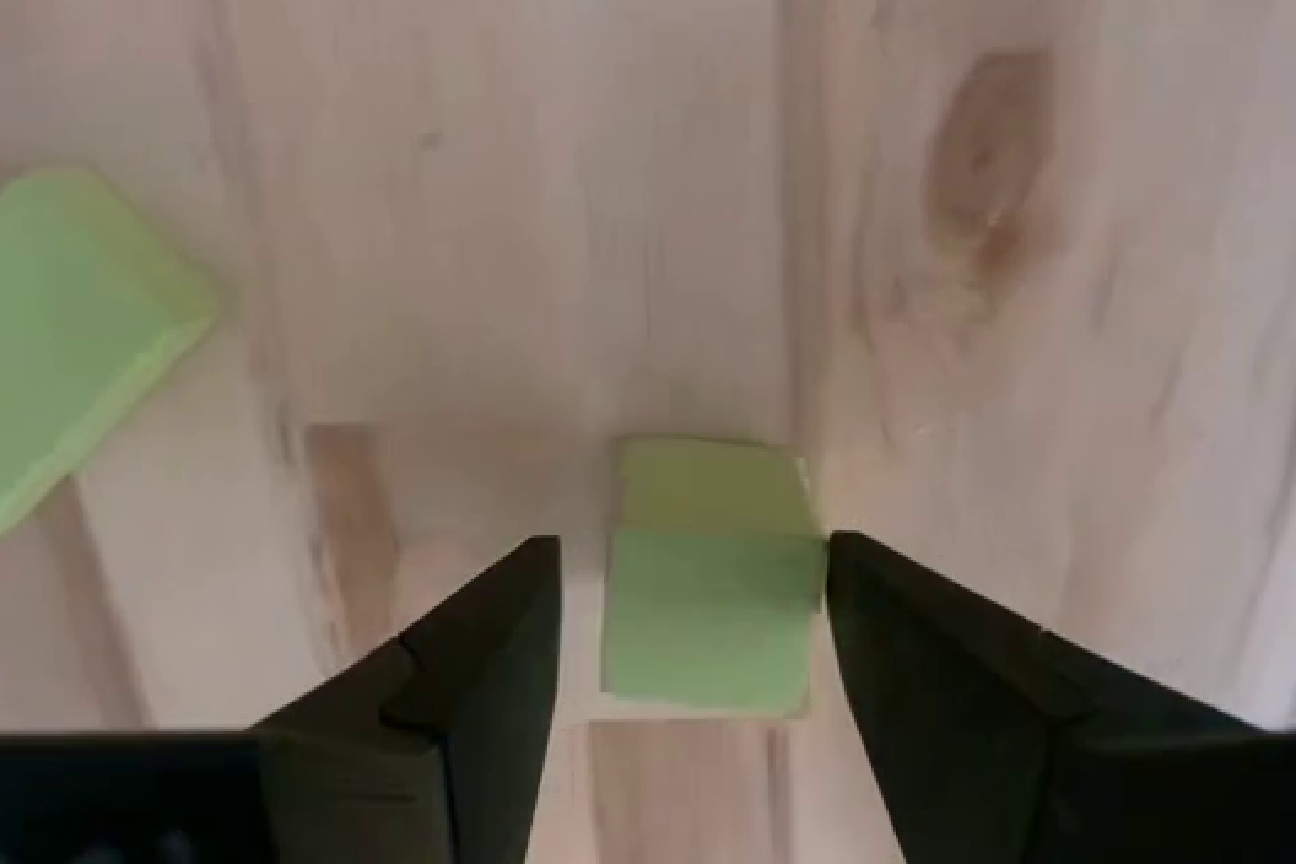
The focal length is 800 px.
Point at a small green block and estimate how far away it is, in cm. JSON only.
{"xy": [705, 578], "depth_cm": 10.6}
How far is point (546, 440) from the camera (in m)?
0.136
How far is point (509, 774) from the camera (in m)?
0.076
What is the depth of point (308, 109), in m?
0.118
